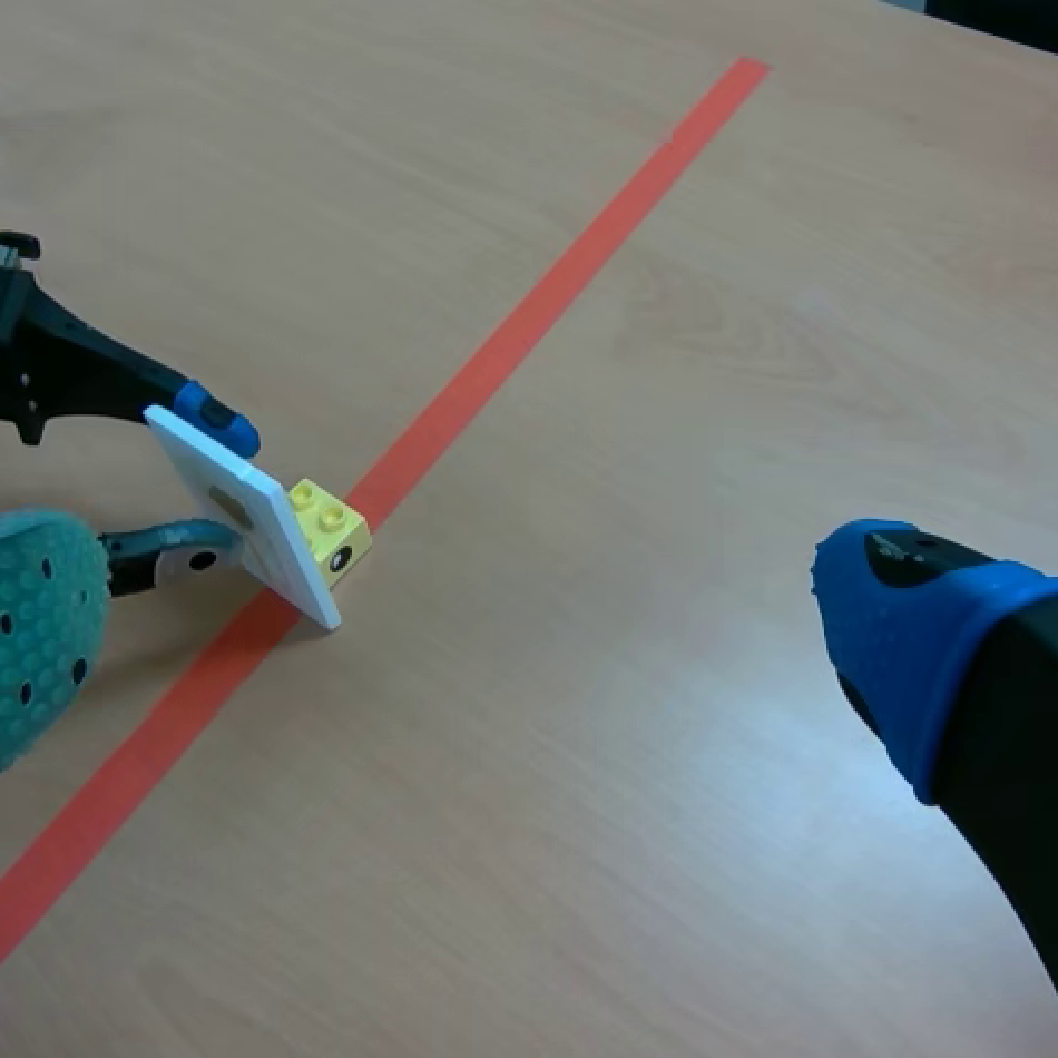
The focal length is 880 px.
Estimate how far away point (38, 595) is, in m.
0.099
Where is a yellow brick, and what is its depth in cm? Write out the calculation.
Position in the image: (335, 529)
Endpoints: (310, 481), (352, 565)
Apparent size = sqrt((352 - 310)^2 + (565 - 481)^2) = 94 px
Real size ≈ 3.6 cm
Depth = focal length * real size / apparent size = 880 * 3.6 / 94 = 33.7 cm
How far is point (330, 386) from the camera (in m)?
0.383
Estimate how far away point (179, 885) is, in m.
0.282
